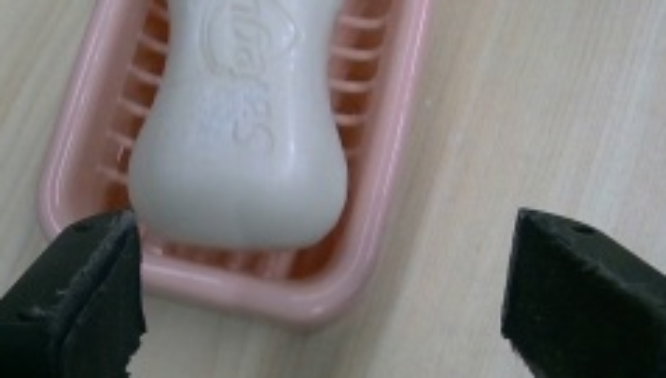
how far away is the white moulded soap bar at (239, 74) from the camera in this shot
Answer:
about 13.5cm
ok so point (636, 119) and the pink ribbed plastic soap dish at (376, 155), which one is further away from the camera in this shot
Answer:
point (636, 119)
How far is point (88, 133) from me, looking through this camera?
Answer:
about 15.0cm
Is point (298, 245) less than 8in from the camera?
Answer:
yes
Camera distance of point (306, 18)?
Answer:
about 14.2cm
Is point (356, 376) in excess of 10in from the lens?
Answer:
no
